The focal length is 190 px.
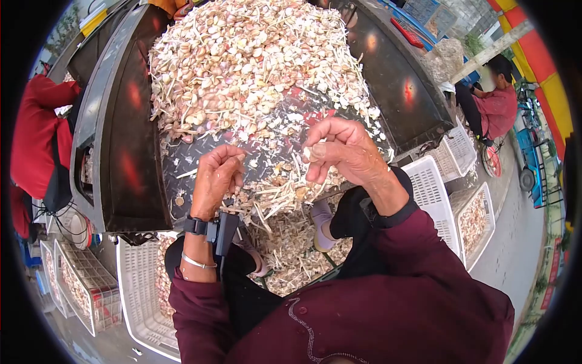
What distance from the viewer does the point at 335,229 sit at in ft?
2.086

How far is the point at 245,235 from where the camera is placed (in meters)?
0.735

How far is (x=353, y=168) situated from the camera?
0.233 metres

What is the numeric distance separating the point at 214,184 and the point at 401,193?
29.4 cm

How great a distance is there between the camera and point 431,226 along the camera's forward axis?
10.27 inches

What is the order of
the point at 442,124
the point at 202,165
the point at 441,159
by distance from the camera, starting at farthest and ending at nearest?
the point at 441,159 > the point at 442,124 > the point at 202,165

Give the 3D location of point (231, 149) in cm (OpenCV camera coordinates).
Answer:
(-11.2, -5.5, 31.7)

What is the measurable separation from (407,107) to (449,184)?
1008mm

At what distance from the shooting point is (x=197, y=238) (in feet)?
0.842

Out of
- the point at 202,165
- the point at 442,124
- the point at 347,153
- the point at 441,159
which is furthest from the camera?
the point at 441,159

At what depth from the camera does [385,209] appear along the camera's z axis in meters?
0.278

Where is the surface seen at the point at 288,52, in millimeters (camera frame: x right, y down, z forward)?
(-19, -373, 457)

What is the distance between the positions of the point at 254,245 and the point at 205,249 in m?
0.500

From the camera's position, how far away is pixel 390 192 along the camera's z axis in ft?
0.849

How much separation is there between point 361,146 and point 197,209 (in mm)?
257

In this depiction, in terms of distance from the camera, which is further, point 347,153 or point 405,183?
point 405,183

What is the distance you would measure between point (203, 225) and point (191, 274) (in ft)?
0.286

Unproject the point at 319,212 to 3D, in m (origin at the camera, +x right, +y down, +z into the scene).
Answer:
(0.107, 0.139, 0.779)

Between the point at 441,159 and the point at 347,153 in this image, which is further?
the point at 441,159

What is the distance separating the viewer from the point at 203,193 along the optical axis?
0.874 feet

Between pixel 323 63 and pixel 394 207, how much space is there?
1.558 ft

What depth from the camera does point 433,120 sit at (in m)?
0.347

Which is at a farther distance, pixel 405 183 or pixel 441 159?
pixel 441 159
